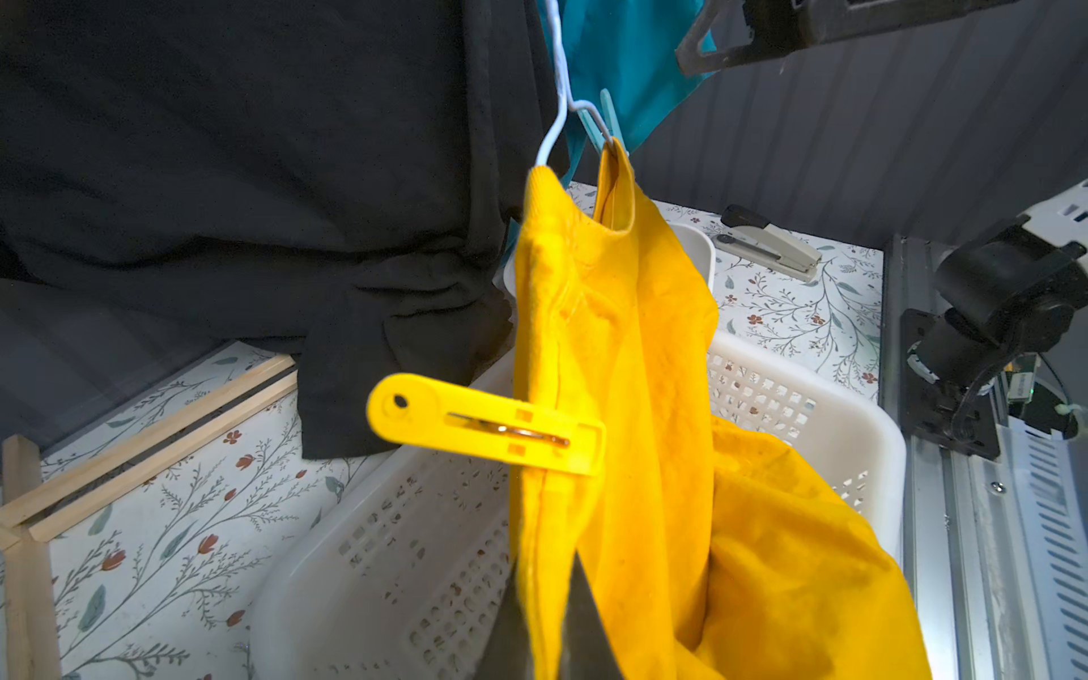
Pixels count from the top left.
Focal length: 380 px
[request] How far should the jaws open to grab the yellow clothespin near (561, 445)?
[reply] 12 millimetres.
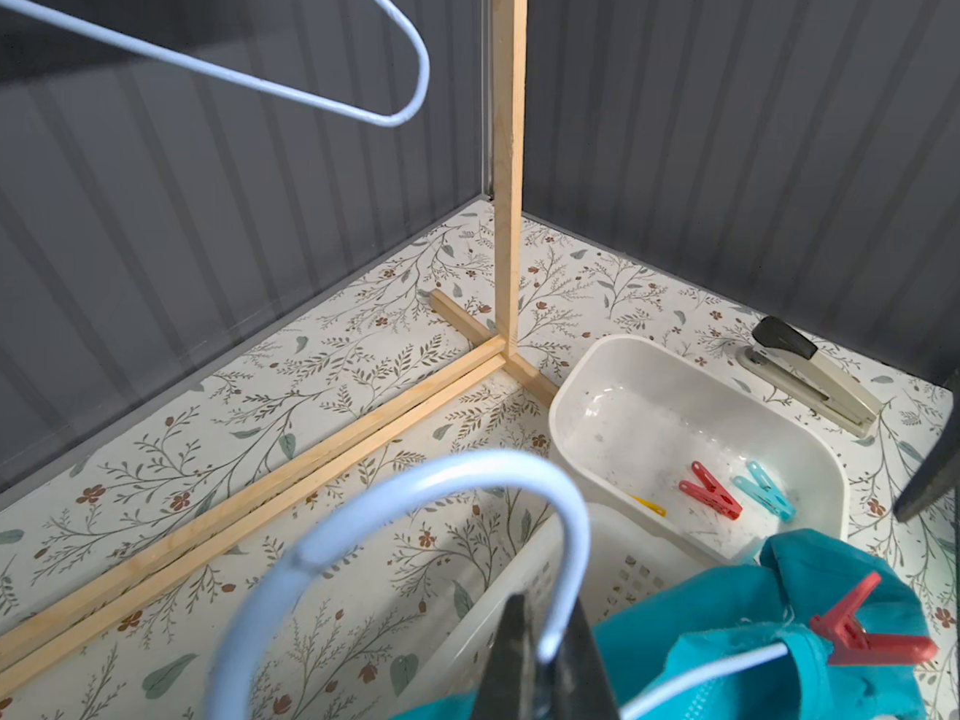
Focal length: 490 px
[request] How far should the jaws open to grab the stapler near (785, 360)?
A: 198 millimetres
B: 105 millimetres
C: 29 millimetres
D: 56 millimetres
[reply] D
